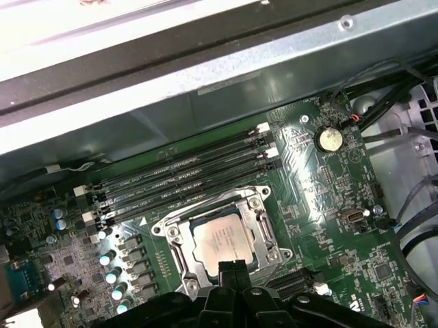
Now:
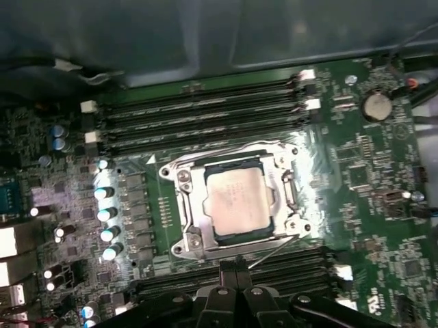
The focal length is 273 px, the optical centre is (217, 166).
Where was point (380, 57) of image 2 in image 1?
[326, 96]
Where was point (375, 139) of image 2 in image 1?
[333, 167]
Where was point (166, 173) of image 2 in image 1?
[158, 230]
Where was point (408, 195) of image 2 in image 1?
[368, 212]
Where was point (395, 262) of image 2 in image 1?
[368, 269]
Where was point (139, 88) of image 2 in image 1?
[121, 161]
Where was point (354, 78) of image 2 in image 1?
[306, 117]
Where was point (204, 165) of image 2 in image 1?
[188, 219]
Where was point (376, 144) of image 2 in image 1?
[335, 171]
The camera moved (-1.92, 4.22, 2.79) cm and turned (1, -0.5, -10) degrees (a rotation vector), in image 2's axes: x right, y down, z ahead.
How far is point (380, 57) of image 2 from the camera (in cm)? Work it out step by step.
Same point in image 1: (326, 96)
Lens distortion: small
Corrected for the turn = (326, 96) rotated by (-1, 0.5, 10) degrees = (338, 121)
Shift in y = 121 − 57 = 64 px
Pixels from centre = 121 − 166 = -45 px
Depth = (focal length × move down − pixels from centre × move ahead) / shift = (273 × 4.22 − (-45) × 2.79) / 64 = (1152.06 − (-125.55)) / 64 = 1277.61 / 64 = 20.0 cm
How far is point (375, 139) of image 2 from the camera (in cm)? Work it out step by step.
Same point in image 1: (333, 167)
Lens distortion: small
Corrected for the turn = (333, 167) rotated by (-1, 0.5, 10) degrees = (334, 192)
Shift in y = 192 − 139 = 53 px
Pixels from centre = 192 − 166 = 26 px
Depth = (focal length × move down − pixels from centre × move ahead) / shift = (273 × 4.22 − 26 × 2.79) / 53 = (1152.06 − 72.54) / 53 = 1079.52 / 53 = 20.4 cm
